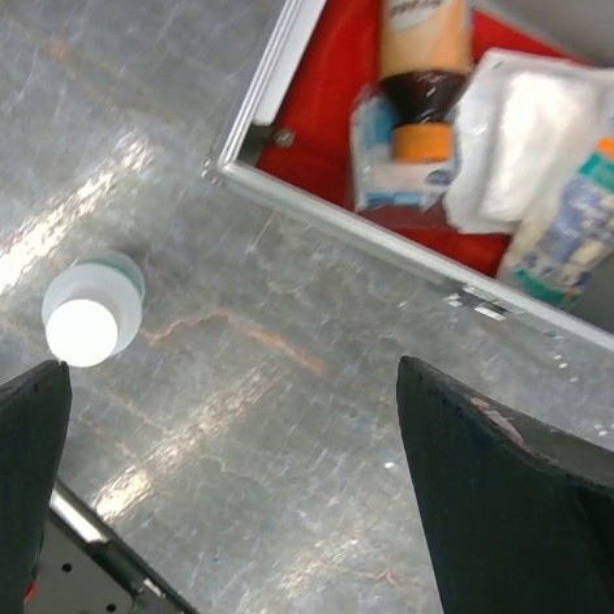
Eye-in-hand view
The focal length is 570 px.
1. What is the separation between the fingertips and the white packet at pixel (580, 219), in millimetres?
238
2. What is the separation between the fingertips and the orange-brown bottle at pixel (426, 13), in millimetres?
210
